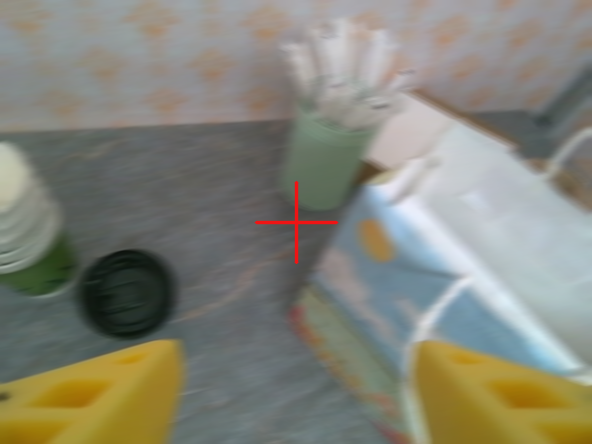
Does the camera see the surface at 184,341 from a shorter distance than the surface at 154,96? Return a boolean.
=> true
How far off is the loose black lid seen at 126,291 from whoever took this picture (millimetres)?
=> approx. 380 mm
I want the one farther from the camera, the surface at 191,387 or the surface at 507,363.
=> the surface at 191,387
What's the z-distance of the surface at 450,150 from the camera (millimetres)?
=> approx. 279 mm
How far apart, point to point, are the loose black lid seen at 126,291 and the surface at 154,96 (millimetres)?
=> approx. 305 mm
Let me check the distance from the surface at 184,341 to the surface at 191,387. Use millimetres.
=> approx. 49 mm
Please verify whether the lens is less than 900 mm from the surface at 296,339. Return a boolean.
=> true
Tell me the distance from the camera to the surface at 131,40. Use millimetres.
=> approx. 461 mm
